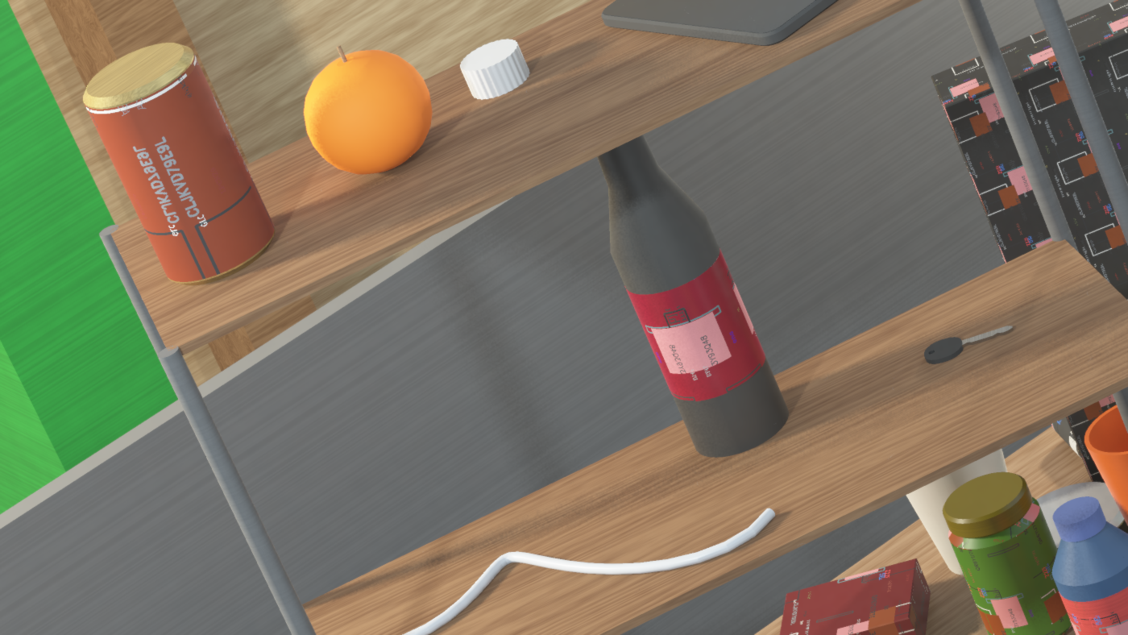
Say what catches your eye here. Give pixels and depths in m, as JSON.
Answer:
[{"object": "jar", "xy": [1006, 555], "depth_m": 3.136}, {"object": "can", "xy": [179, 163], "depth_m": 2.719}]

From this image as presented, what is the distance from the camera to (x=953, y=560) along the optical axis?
129.34 inches

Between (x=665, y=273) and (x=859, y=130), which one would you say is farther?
(x=859, y=130)

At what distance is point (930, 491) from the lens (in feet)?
10.661

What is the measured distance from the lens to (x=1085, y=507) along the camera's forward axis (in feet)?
9.982

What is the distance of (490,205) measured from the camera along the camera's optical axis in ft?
8.890

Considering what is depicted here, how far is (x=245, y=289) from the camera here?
272.7 cm

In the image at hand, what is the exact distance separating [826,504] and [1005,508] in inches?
12.24

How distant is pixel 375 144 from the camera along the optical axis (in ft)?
9.064

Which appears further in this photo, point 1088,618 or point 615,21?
point 1088,618

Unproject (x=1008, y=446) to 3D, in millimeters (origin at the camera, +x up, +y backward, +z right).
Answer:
(-98, -3769, 336)

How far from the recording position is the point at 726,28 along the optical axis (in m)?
2.765

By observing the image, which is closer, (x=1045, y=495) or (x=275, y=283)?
(x=275, y=283)

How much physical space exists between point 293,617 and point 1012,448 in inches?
44.35

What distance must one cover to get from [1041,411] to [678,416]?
0.791 metres

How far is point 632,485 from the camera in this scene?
295.9 centimetres

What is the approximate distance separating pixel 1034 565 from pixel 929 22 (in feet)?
2.087

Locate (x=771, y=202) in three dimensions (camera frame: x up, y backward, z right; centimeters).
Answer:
(8.3, -361.8, 15.1)
